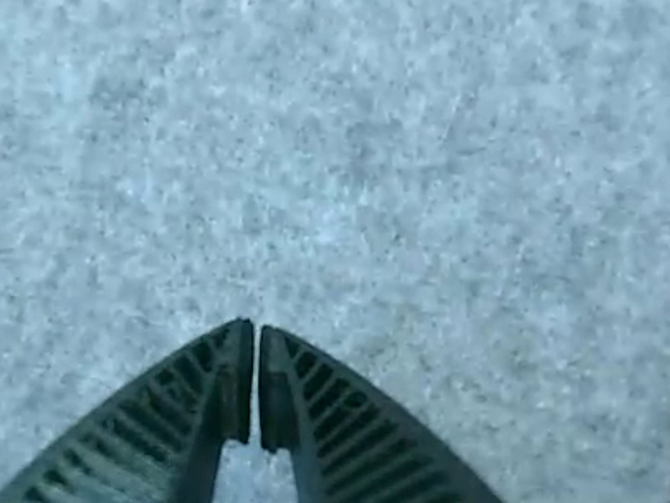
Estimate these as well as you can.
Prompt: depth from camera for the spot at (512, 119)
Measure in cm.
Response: 14.2 centimetres or so.

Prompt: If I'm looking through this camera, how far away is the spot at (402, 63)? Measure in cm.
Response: The camera is 14.2 centimetres from the spot at (402, 63).

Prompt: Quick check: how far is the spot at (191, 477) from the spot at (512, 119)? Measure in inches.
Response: About 3.5 inches.

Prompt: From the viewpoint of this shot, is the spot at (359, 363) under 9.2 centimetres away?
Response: No

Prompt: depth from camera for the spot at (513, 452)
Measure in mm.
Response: 136 millimetres from the camera.

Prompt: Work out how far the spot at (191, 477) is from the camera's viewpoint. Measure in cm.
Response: Estimated at 9.5 centimetres.

